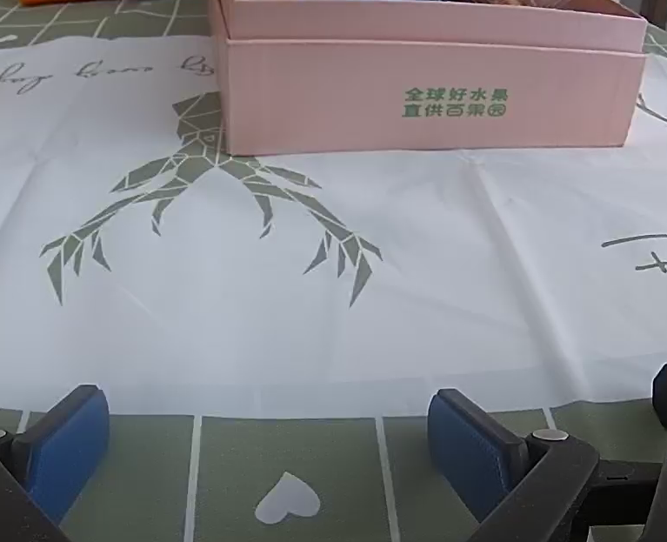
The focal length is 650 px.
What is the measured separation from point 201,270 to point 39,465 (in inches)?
4.47

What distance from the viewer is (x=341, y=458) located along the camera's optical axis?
155mm

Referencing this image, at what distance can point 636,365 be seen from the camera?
0.185m

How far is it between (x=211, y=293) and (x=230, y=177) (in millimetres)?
66

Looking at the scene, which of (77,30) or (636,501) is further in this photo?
(77,30)

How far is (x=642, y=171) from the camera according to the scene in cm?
28.2

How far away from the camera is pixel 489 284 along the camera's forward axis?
211 millimetres

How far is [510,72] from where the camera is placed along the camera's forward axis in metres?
0.263

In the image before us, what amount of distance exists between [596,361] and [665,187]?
0.131 meters

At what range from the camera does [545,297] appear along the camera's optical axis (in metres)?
0.207

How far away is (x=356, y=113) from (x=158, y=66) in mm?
138

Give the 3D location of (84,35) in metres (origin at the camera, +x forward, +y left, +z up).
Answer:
(0.384, 0.161, 0.155)

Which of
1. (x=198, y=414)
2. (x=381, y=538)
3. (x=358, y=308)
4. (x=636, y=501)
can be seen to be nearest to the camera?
(x=636, y=501)

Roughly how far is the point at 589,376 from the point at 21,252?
18.9cm

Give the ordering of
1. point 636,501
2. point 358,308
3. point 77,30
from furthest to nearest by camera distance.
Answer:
1. point 77,30
2. point 358,308
3. point 636,501

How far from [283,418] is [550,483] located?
0.295 ft

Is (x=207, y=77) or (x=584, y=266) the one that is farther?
(x=207, y=77)

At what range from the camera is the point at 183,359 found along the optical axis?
17.6 cm

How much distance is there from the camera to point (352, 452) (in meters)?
0.157

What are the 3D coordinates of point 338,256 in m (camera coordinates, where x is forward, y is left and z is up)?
(0.218, -0.002, 0.005)

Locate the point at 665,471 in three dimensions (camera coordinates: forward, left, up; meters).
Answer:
(0.085, -0.050, -0.030)

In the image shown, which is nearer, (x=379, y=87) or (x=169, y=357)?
(x=169, y=357)

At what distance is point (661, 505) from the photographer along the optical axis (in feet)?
0.248
